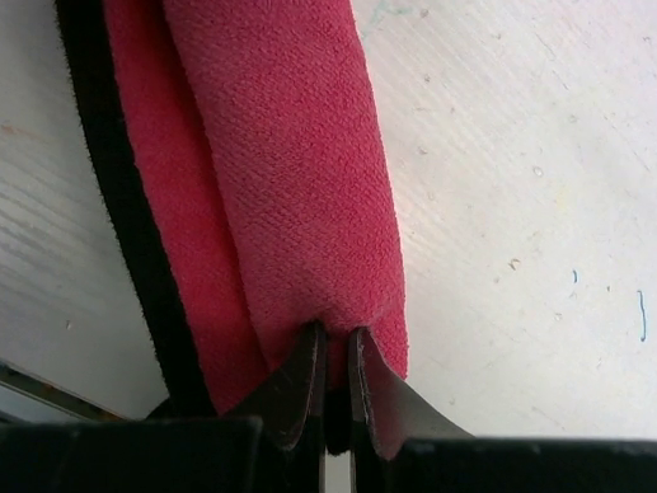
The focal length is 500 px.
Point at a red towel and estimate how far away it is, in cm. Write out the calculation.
Position in the image: (282, 155)
Edges: (145, 192), (382, 146)
Span in pixels = sqrt((382 - 145)**2 + (192 - 146)**2) = 241 px
Real span ~ 6.1 cm
Distance = focal length * real span / span in pixels = 500 * 6.1 / 241 = 12.7 cm
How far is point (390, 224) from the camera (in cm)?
13.0
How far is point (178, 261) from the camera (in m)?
0.128
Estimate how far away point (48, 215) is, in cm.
13.5
